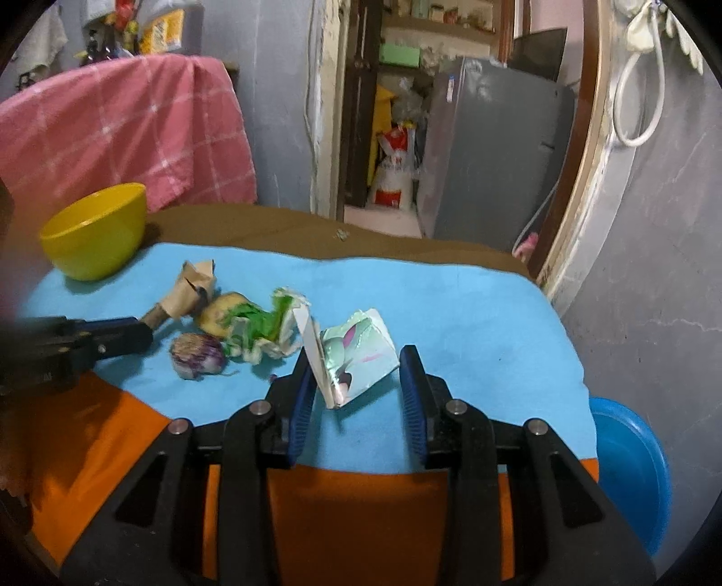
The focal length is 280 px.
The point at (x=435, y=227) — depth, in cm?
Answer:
105.7 centimetres
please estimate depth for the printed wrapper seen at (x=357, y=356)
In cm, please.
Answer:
11.5 centimetres
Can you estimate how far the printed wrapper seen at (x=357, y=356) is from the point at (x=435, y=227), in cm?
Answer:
103.0 centimetres
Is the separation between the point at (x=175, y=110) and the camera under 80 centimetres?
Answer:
Yes
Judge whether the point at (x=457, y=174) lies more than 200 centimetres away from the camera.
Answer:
No
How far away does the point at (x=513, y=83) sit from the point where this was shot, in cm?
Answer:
64.3 centimetres
